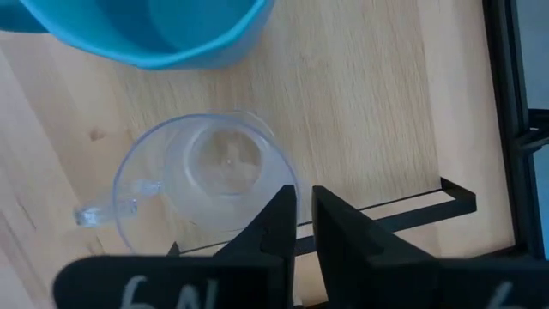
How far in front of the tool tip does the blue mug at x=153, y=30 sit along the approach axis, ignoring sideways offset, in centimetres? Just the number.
8.1
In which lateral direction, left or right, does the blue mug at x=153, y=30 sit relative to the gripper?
left
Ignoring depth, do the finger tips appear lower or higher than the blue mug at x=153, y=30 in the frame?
lower
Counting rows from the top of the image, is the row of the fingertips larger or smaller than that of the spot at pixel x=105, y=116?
larger
